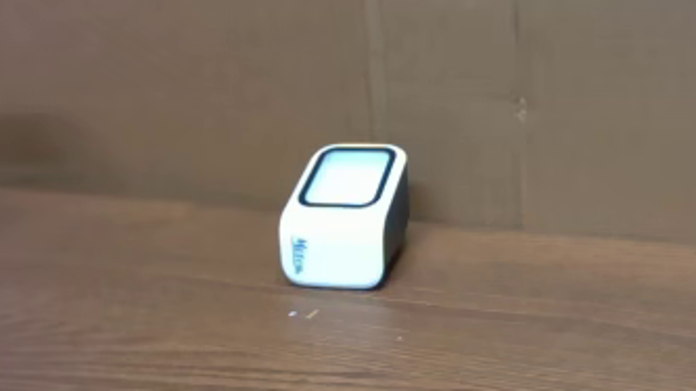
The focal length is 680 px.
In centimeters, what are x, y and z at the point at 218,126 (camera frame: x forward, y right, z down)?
(78.7, -13.8, -7.4)

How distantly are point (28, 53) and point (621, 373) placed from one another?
79.1cm

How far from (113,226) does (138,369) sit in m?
0.312

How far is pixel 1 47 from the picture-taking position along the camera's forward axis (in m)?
0.917

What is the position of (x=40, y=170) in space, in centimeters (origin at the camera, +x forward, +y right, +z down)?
(96.5, -39.7, -3.0)

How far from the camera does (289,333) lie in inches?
20.03

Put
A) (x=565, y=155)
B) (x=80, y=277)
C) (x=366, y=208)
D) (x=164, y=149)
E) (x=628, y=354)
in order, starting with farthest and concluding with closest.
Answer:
(x=164, y=149) > (x=80, y=277) > (x=565, y=155) > (x=366, y=208) > (x=628, y=354)

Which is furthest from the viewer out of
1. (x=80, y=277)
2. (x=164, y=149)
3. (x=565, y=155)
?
(x=164, y=149)

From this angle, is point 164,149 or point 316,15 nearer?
point 316,15

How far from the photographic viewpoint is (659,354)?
418 mm

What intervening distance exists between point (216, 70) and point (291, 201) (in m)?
0.241

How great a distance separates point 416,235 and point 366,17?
0.209 meters

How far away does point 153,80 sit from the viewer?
0.810 m

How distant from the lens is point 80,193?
0.940m

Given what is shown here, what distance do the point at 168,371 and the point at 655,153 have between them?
426 mm

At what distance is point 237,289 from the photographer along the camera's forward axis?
1.933 feet

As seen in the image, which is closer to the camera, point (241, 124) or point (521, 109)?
point (521, 109)

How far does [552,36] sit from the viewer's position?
57.1 cm

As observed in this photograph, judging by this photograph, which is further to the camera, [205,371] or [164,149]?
[164,149]

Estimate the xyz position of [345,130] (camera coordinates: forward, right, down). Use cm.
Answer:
(70.4, 0.1, -6.5)

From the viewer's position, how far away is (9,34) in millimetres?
901

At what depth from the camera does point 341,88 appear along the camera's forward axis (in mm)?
690

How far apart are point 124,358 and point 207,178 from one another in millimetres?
341
